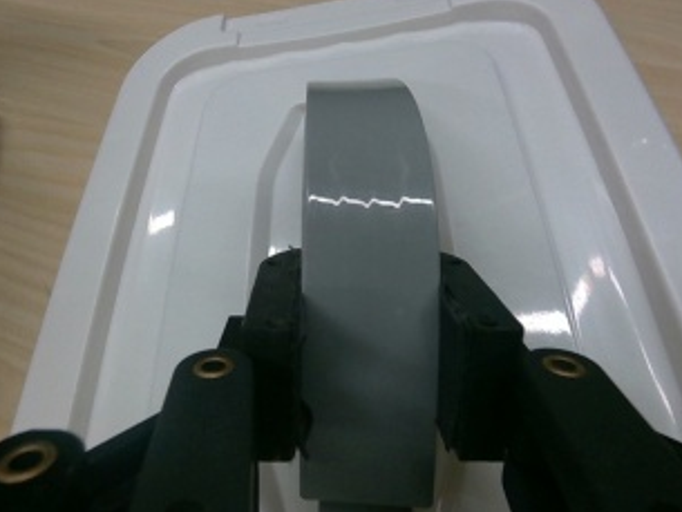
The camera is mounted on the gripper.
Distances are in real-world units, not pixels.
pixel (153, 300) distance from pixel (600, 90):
18 cm
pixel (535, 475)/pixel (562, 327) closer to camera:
pixel (535, 475)
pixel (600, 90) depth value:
18 cm
